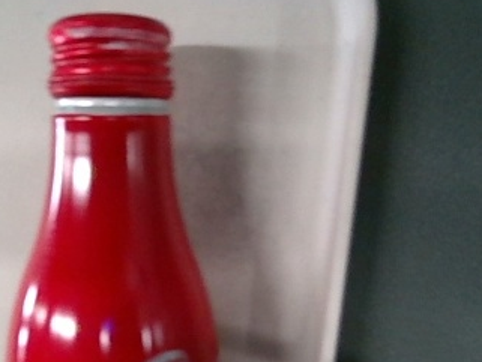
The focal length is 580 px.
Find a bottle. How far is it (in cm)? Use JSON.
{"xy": [111, 349], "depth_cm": 12.0}
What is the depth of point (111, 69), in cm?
12.4
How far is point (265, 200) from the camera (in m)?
0.15
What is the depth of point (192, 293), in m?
0.13
